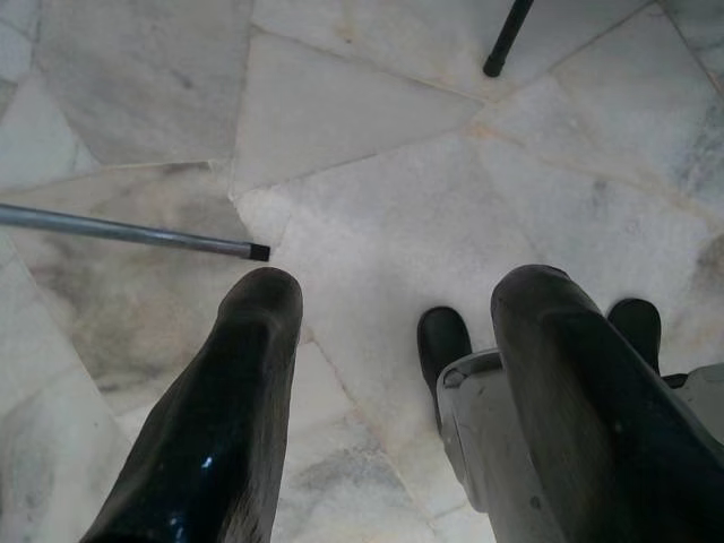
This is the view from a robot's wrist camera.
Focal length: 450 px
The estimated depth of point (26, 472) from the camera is 61.3 centimetres.
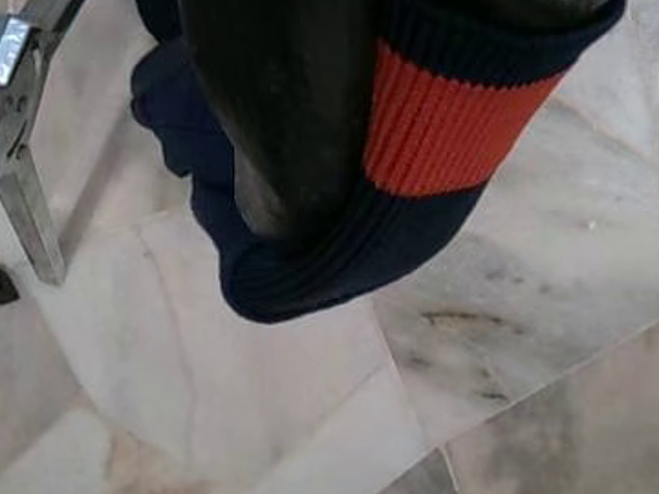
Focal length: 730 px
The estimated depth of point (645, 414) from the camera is 78.2 centimetres.
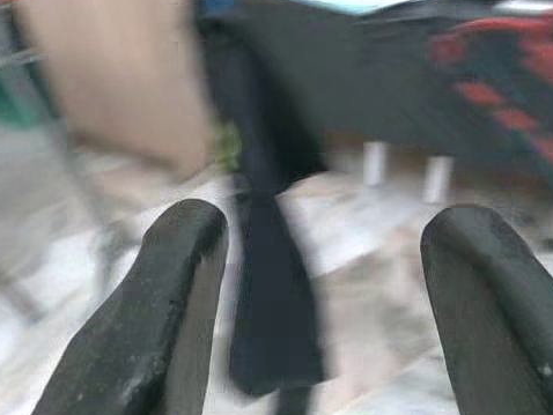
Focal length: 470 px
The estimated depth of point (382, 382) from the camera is 90.5 centimetres.
